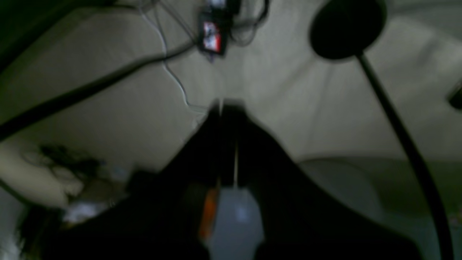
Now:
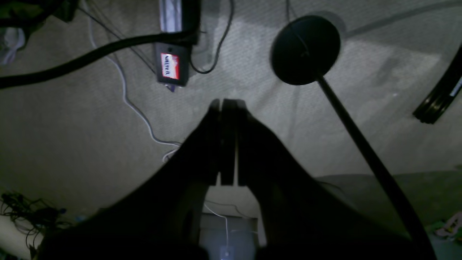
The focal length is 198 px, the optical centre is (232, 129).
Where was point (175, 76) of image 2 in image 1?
[215, 49]
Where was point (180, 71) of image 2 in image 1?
[220, 44]
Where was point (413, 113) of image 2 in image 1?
[448, 98]
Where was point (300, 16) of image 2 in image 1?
out of view
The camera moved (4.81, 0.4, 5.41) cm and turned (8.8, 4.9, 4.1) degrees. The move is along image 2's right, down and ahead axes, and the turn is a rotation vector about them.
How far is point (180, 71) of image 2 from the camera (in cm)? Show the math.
In image 1: (220, 44)
Lens distortion: small
With the camera's turn undone = (220, 44) rotated by (-8.8, -4.9, -4.1) degrees = (199, 79)
Disparity in x = 199 - 180 = 19 px
Pixels from centre = 199 - 232 = -33 px
Depth = (focal length * move right - pixels from centre * move ahead) / disparity = (198 * 4.81 - (-33) * 5.41) / 19 = (952.38 - (-178.53)) / 19 = 1130.91 / 19 = 59.5 cm
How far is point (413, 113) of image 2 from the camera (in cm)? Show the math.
In image 1: (448, 98)
Lens distortion: too large to triangulate
Depth by eye ~ 67.2 cm
